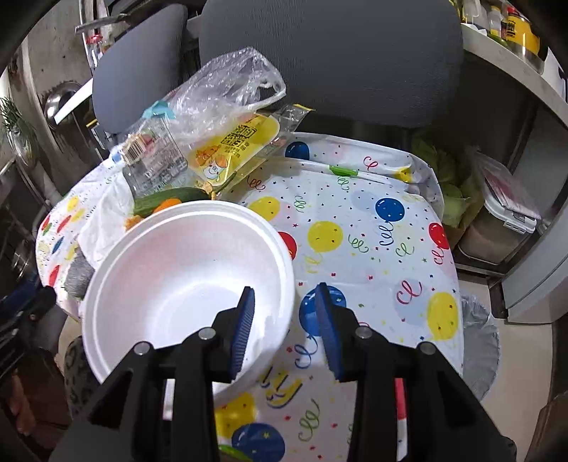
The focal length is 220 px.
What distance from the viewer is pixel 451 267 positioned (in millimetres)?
179

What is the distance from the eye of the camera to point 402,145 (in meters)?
0.273

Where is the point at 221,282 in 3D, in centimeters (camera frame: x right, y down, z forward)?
(-5.1, 3.6, 17.5)

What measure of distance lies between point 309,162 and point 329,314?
264 millimetres

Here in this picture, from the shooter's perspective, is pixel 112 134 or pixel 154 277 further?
pixel 112 134

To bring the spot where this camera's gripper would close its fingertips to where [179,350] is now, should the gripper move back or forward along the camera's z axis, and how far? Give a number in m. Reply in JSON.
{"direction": "back", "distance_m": 0.064}

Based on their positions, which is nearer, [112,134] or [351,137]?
[351,137]

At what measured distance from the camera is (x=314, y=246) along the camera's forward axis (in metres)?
0.216

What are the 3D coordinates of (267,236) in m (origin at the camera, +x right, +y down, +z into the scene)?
(-0.010, -0.002, 0.138)

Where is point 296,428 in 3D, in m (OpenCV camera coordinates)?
(0.009, 0.131, 0.111)

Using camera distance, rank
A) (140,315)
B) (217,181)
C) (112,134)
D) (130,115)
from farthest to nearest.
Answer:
(112,134) → (130,115) → (217,181) → (140,315)

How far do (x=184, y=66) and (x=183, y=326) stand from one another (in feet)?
1.313

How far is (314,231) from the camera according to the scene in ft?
0.754

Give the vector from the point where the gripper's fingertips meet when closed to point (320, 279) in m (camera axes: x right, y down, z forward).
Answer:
(0.031, -0.001, 0.061)

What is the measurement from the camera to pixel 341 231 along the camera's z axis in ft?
0.741

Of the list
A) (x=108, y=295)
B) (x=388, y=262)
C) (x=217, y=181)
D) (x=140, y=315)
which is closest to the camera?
(x=108, y=295)

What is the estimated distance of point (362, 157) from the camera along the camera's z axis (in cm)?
30.0

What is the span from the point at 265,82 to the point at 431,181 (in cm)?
29.1

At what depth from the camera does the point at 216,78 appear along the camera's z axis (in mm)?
203

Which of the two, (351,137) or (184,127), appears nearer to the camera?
(184,127)

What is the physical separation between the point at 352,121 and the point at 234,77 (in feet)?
0.578

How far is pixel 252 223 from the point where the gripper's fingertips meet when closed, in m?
0.055

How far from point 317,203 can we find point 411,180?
6.62 inches

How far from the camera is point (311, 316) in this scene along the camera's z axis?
0.168 m

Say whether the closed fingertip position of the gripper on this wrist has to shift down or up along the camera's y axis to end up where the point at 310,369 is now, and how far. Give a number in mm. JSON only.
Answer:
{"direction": "down", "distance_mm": 58}

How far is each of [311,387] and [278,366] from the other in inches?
1.18

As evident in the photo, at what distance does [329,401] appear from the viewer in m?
0.121
